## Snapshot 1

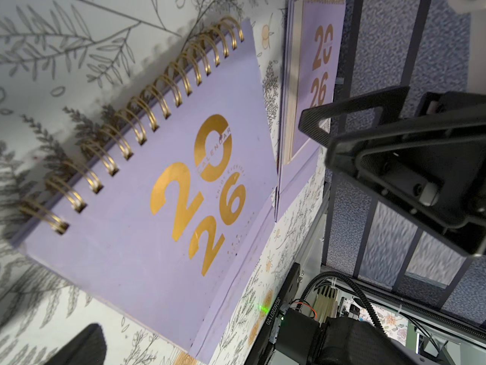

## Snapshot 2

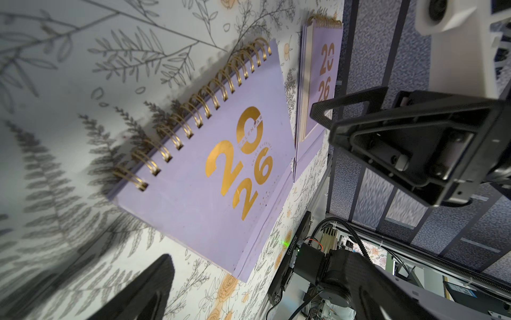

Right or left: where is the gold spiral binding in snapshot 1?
left
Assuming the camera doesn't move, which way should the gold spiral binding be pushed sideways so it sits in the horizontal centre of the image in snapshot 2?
right
